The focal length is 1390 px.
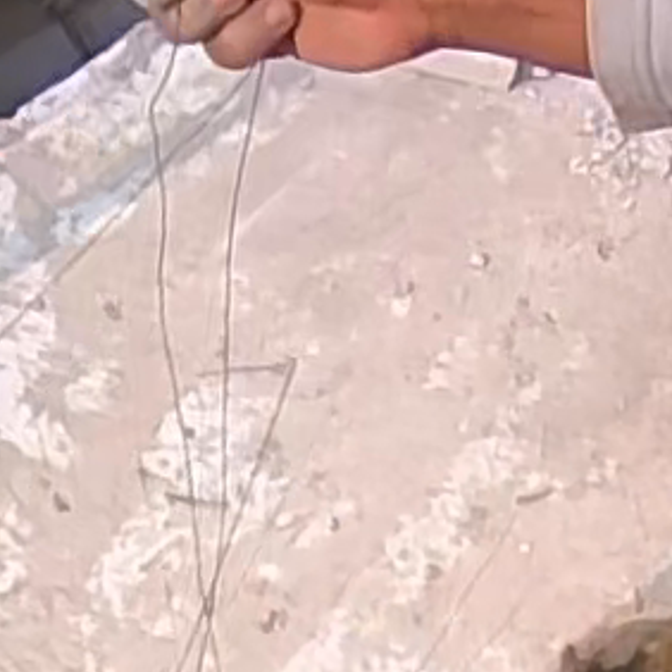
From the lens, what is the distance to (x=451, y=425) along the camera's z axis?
1.519 meters

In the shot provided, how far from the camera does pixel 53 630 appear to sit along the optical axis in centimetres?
139.8

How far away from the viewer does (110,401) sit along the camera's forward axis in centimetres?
154.1

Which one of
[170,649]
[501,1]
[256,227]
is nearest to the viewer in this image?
[501,1]

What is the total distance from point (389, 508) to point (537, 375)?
0.235 metres

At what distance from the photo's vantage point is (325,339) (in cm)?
155.9

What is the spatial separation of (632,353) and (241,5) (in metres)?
1.138

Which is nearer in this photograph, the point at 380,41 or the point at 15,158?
the point at 380,41

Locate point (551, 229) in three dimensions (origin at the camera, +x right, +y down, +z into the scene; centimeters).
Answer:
(25.6, -12.6, 163.9)

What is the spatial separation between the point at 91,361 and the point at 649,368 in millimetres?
624

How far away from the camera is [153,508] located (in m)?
1.463

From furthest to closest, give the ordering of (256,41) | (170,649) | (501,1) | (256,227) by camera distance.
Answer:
(256,227), (170,649), (256,41), (501,1)

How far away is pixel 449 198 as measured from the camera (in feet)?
5.444

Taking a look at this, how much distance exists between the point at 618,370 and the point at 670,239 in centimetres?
18.4

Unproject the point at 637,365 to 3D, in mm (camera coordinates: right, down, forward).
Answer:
(339, 33, 1556)

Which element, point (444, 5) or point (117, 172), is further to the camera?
point (117, 172)

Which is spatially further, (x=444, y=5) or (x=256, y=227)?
(x=256, y=227)

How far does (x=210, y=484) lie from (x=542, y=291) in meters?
0.445

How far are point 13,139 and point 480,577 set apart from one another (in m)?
0.780

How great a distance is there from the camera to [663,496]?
58.57 inches

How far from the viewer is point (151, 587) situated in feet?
4.651

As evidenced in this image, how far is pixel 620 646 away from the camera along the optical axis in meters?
1.249

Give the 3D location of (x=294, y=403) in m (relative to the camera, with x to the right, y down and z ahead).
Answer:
(-0.045, 0.073, 1.509)
